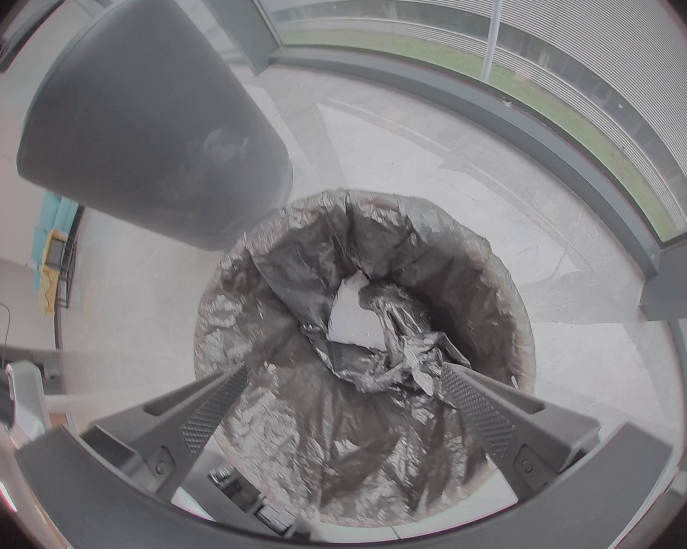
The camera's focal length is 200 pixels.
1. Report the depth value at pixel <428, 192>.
336 millimeters
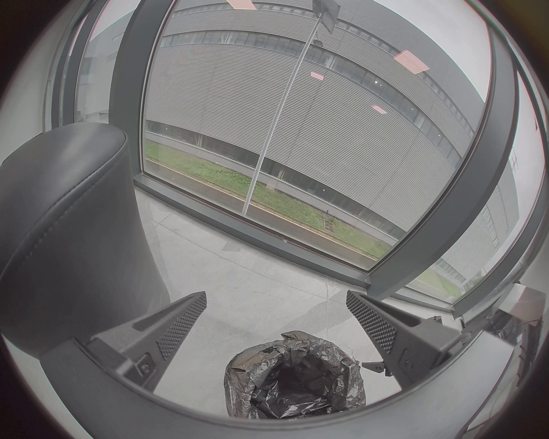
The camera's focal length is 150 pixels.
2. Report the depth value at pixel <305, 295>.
537 millimeters
